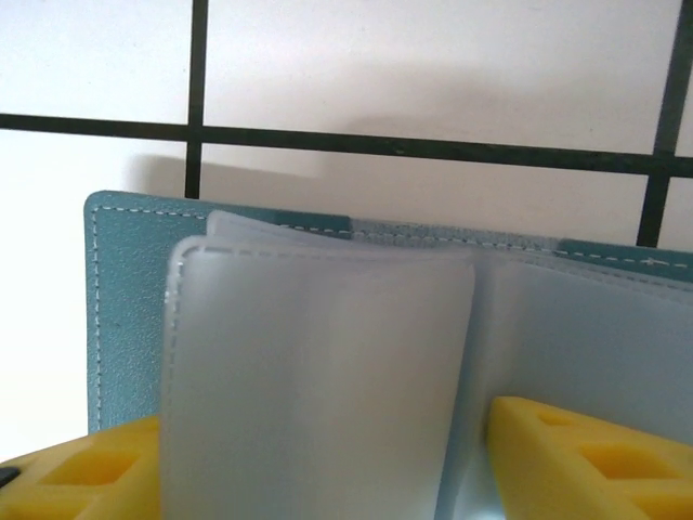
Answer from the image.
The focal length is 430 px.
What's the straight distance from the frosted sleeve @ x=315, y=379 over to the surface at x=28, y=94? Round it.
11 centimeters
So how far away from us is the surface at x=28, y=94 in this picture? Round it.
11 centimeters
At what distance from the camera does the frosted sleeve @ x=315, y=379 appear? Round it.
6 centimeters
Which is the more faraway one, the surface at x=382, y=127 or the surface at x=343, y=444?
The surface at x=382, y=127
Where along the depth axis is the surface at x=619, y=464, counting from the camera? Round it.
7 centimeters
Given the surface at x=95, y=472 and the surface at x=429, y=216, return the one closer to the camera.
The surface at x=95, y=472
